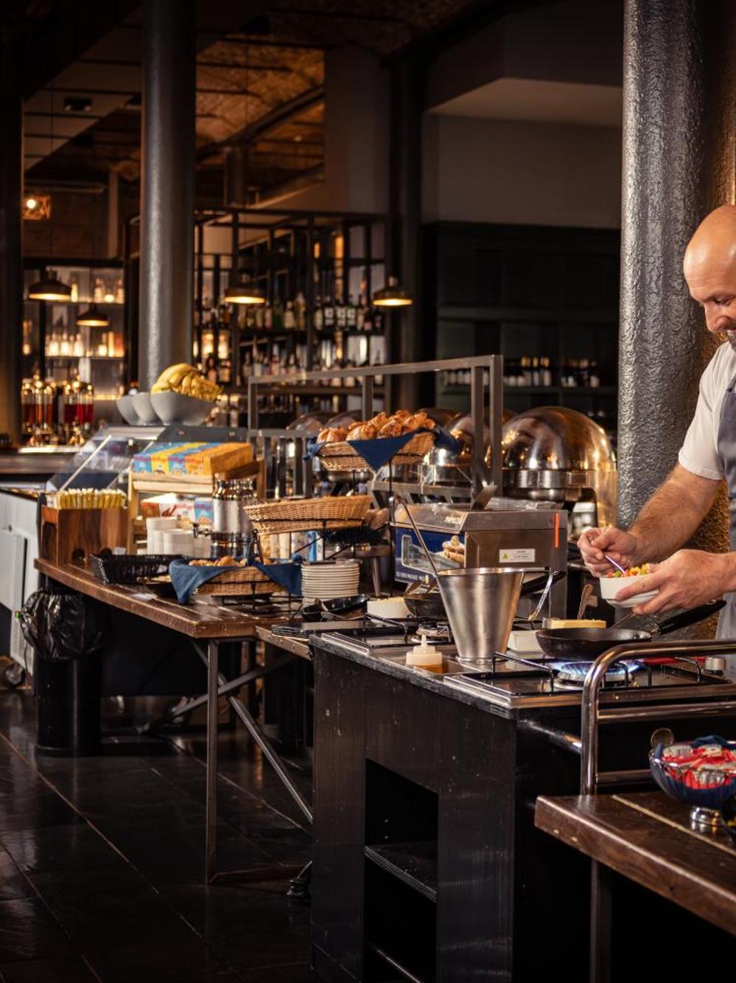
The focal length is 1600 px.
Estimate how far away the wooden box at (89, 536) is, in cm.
632.8
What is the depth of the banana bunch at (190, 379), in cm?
724.2
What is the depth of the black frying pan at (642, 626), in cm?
274.8
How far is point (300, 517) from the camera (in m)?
4.500
